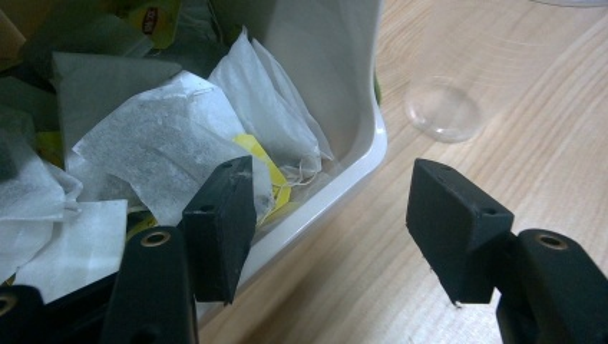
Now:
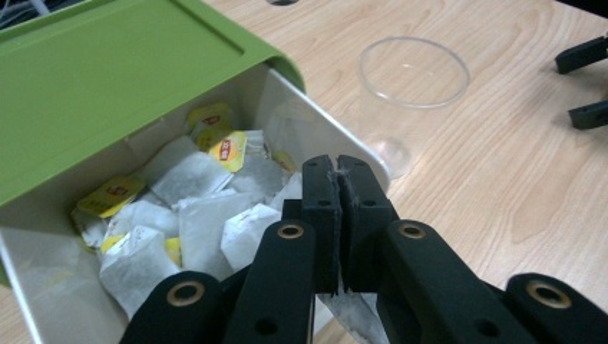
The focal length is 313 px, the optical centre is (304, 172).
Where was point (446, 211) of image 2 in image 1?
[539, 189]
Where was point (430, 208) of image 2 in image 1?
[516, 184]
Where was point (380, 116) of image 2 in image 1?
[479, 32]
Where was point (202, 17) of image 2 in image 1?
out of view
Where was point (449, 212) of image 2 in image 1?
[543, 191]
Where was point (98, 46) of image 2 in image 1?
out of view
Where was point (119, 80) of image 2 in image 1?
out of view
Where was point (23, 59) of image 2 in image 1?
out of view
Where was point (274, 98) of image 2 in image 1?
out of view
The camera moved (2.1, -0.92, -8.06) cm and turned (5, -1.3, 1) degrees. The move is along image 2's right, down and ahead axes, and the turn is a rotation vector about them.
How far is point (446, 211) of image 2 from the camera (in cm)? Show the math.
In image 1: (539, 189)
Lens distortion: small
Without the rotation = (539, 189) rotated by (-5, 1.3, -1) degrees = (553, 213)
Parallax in x = 553 - 446 = 107 px
Pixels from centre = 553 - 304 = 249 px
Depth = (focal length * move right - pixels from centre * move ahead) / parallax = (313 * 2.1 - 249 * (-8.06)) / 107 = (657.3 - (-2006.94)) / 107 = 2664.24 / 107 = 24.9 cm
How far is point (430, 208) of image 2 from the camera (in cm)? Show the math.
In image 1: (516, 184)
Lens distortion: small
Without the rotation = (516, 184) rotated by (-5, 1.3, -1) degrees = (528, 208)
Parallax in x = 528 - 430 = 98 px
Pixels from centre = 528 - 304 = 224 px
Depth = (focal length * move right - pixels from centre * move ahead) / parallax = (313 * 2.1 - 224 * (-8.06)) / 98 = (657.3 - (-1805.44)) / 98 = 2462.74 / 98 = 25.1 cm
